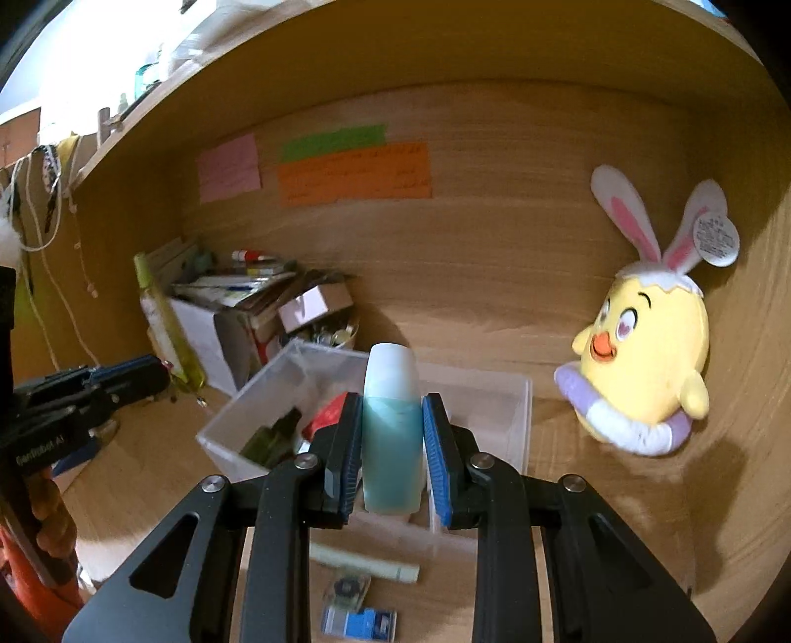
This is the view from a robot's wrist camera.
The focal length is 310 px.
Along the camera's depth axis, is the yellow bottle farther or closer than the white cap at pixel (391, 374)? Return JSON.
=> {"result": "farther"}
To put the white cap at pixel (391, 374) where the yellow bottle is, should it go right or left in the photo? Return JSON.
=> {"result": "left"}
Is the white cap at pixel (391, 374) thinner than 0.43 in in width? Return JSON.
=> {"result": false}
